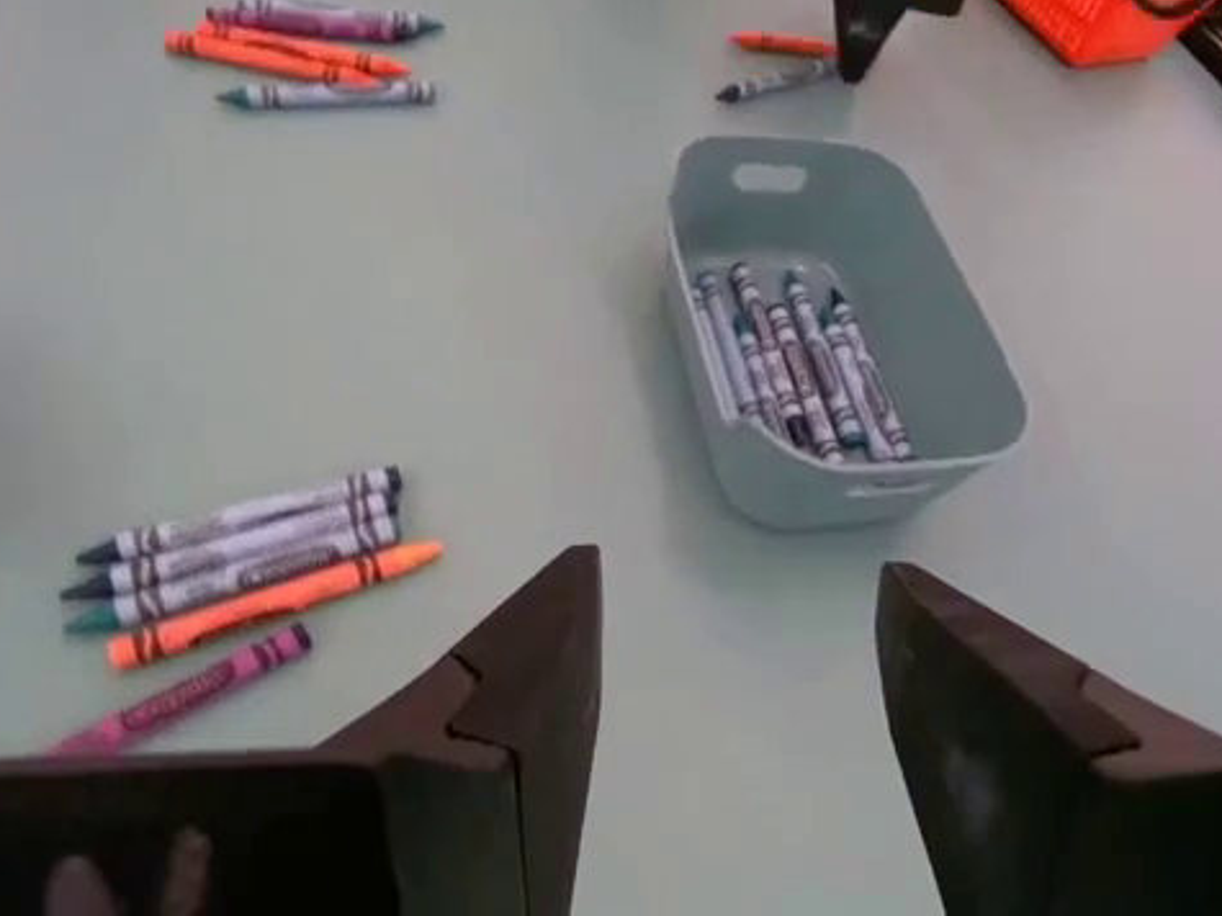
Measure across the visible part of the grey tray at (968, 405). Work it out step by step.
Physical span ≈ 16.0 cm
Opposite edges: (729, 136), (906, 516)
Span in the image = sqrt((906 - 729)^2 + (516 - 136)^2) = 419 px
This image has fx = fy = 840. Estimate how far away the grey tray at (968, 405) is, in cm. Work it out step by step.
Depth = focal length * physical span / span in the image = 840 * 16.0 / 419 = 32.1 cm
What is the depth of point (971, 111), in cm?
48.8
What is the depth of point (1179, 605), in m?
0.32
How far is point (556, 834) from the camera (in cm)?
8.1
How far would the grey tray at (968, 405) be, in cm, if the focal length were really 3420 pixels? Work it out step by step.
Depth = focal length * physical span / span in the image = 3420 * 16.0 / 419 = 130.6 cm
